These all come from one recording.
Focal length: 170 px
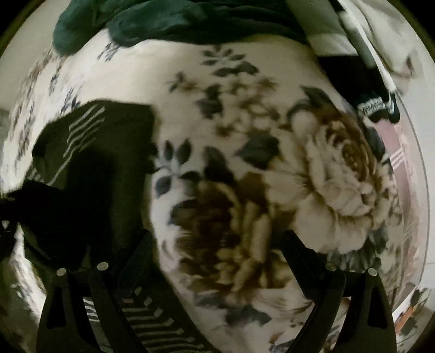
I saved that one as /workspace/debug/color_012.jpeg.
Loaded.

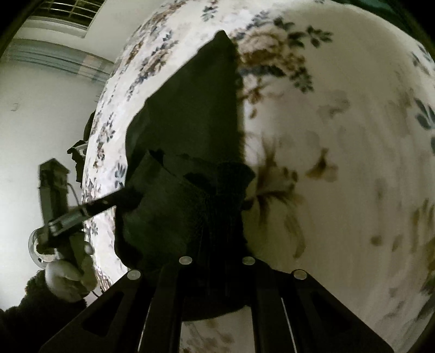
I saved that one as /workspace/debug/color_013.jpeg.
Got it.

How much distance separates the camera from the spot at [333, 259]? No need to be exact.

Approximately 11 cm.

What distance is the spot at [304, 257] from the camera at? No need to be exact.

About 13 cm from the camera.

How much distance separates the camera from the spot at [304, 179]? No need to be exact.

Close to 14 cm.

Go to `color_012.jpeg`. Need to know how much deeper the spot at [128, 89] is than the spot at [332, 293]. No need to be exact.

Just about 12 cm.

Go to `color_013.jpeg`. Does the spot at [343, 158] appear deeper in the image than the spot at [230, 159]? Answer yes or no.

No.

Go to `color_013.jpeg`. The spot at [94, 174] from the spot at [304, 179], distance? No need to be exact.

Approximately 66 cm.

